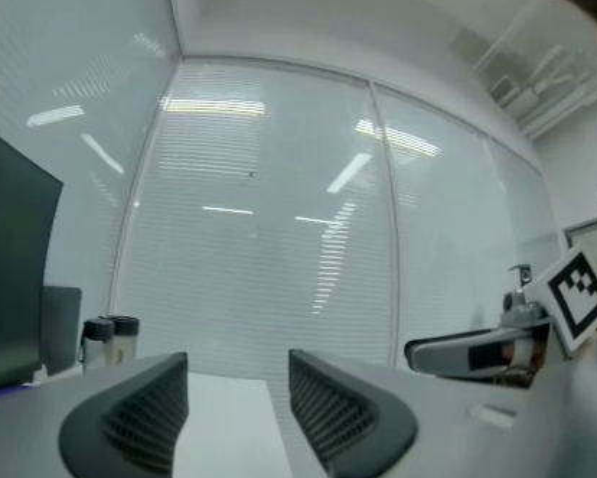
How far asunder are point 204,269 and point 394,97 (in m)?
1.578

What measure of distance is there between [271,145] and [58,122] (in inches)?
32.18

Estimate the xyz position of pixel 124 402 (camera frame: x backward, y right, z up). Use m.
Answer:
(-0.047, -0.056, -0.058)

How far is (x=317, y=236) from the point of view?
0.900 m

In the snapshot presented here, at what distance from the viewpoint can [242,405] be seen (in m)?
0.480

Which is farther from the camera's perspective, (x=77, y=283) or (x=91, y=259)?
(x=91, y=259)

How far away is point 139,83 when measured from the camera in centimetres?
63.3

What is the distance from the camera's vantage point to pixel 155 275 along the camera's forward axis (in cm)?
69.2

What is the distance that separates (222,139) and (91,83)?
583mm

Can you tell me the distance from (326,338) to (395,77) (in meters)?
1.799

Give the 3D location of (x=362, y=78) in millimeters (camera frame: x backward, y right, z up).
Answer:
(-1289, 471, 1040)

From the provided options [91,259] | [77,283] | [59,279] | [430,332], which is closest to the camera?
[59,279]

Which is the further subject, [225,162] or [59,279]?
[225,162]

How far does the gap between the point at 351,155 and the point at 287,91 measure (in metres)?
0.497

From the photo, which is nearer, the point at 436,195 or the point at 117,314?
the point at 117,314

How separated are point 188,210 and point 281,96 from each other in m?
0.800

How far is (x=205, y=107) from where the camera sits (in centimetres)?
92.8

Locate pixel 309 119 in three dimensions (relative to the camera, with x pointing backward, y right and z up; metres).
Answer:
(-1.060, 0.076, 0.610)

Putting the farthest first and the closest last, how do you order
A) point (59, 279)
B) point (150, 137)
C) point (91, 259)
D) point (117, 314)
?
1. point (150, 137)
2. point (117, 314)
3. point (91, 259)
4. point (59, 279)

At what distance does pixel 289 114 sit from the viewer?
103.6cm

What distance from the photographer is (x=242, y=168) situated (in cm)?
89.0

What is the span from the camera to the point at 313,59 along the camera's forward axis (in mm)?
1227

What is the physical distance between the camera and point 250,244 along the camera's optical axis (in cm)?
81.7
